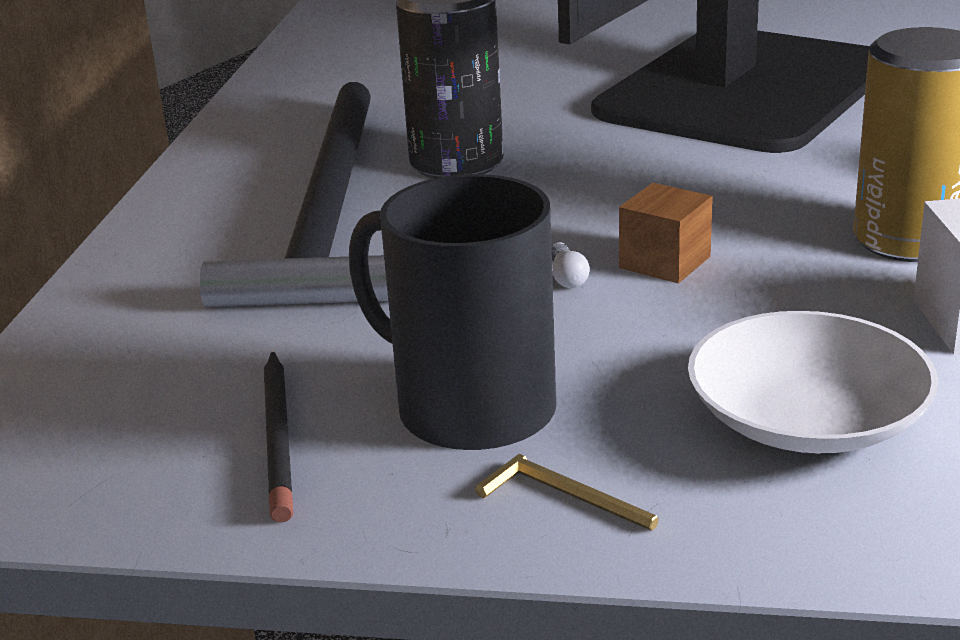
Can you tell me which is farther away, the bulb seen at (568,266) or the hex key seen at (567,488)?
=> bulb
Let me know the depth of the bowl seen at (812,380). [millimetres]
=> 696
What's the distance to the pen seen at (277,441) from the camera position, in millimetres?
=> 662
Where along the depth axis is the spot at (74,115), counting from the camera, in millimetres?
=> 1257
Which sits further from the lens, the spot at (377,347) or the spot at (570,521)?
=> spot at (377,347)
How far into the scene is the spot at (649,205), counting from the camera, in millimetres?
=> 802
